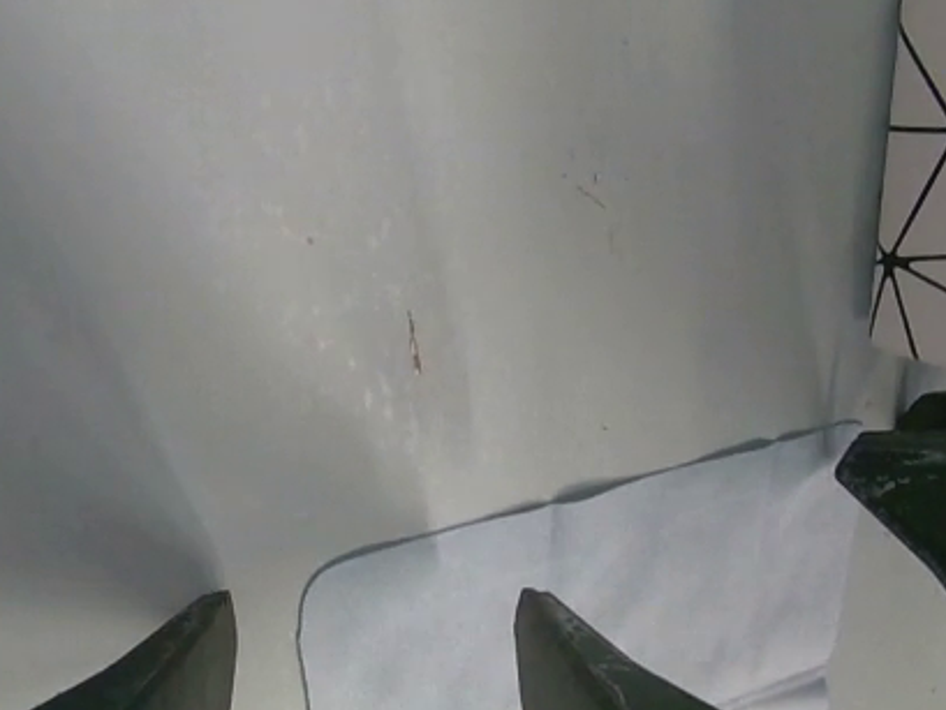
Where's the cloth at pixel 627,618 relative to the claw, left or right?
right
